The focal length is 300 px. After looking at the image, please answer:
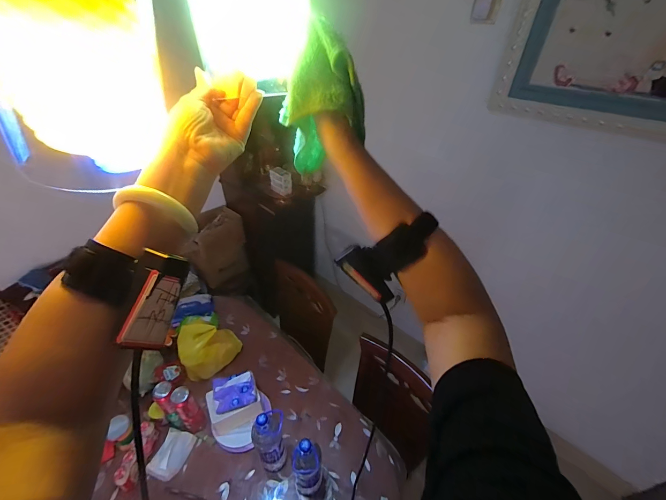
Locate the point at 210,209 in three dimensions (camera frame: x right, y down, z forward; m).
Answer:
(-0.775, -0.257, 1.903)

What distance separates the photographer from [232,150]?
0.291 metres

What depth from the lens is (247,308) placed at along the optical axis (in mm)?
1529

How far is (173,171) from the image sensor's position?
0.257 meters

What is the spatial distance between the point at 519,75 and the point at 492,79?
0.089m

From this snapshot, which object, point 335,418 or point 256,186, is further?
point 256,186

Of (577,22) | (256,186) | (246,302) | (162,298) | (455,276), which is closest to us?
(162,298)

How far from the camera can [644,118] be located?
0.866 metres

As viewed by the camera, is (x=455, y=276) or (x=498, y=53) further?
(x=498, y=53)

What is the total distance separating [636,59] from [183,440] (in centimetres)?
174.8

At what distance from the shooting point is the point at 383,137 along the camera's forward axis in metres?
1.005

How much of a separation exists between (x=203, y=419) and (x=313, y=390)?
1.322 feet

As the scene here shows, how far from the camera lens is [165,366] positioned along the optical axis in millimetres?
1156

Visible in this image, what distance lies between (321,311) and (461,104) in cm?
100.5

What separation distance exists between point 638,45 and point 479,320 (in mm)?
1064

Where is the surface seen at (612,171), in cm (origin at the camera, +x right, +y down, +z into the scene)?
(64.3, -18.0, 69.4)

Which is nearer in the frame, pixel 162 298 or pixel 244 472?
pixel 162 298

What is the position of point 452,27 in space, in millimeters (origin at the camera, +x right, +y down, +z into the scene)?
(421, -785, 1062)

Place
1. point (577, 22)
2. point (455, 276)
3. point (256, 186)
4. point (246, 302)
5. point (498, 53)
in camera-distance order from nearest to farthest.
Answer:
point (455, 276)
point (577, 22)
point (498, 53)
point (246, 302)
point (256, 186)

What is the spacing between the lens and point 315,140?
33.3 cm

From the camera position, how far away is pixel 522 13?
929 millimetres

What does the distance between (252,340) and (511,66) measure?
4.779 ft

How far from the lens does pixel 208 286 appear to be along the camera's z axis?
185.7 cm
